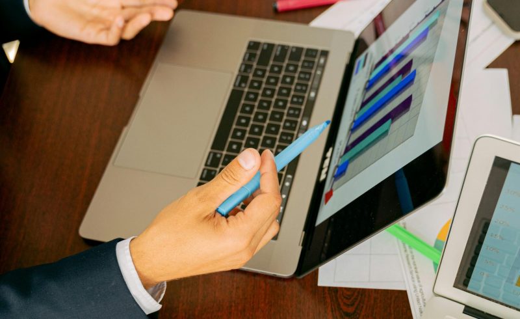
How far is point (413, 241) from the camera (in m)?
0.684
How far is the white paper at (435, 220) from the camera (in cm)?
76.2
